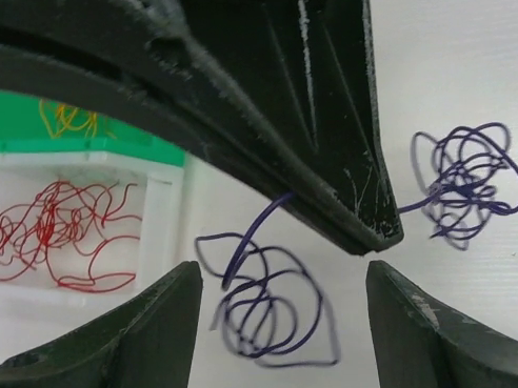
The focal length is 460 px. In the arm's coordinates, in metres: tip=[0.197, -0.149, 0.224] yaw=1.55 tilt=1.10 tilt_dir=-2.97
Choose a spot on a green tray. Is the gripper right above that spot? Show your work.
Green tray: pixel (14, 133)
Where the gripper would land: (383, 284)
Offset right in the image ≈ -0.319 m
Offset up in the image ≈ 0.141 m
Image right, in the arm's axes = (cos(yaw), sin(yaw)) = (cos(1.55), sin(1.55)) = (0.021, 1.000)
Image up, in the arm's axes = (-sin(yaw), cos(yaw)) = (-1.000, 0.021)
Move = offset right * image right + offset up * image up = -0.319 * (0.021, 1.000) + 0.141 * (-1.000, 0.021) = (-0.148, -0.316) m
Target = tip + move = (0.197, -0.149) + (-0.148, -0.316) = (0.049, -0.465) m
Distance to move = sqrt((-0.148)^2 + (-0.316)^2) = 0.349 m
Lined up (within 0.02 m)? 0.349 >= 0.02, so no
